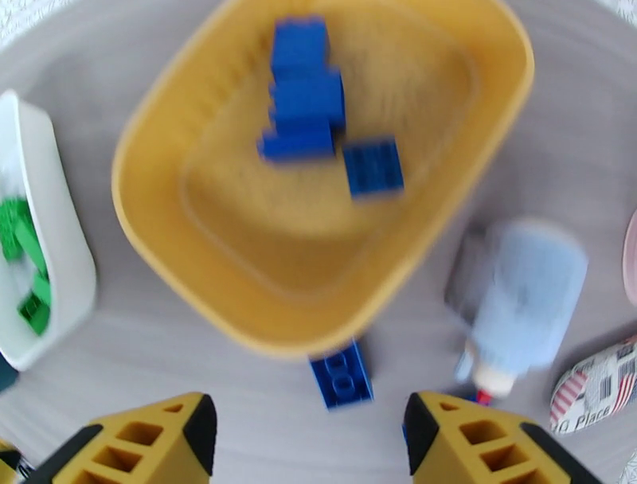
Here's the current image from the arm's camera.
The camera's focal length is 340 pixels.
**Question:** Which lies at a greater distance from the gripper's fingertips, the yellow tray @ 151,231 or the white tray @ 64,263?
**Answer:** white tray

**Question:** On which side of the gripper's jaws does the bottle appear in the photo, left or right?
**Answer:** right

**Question:** The white tray @ 64,263 is where the bottle needs to go. Does it have to move closer to the camera or farther from the camera?
**Answer:** farther

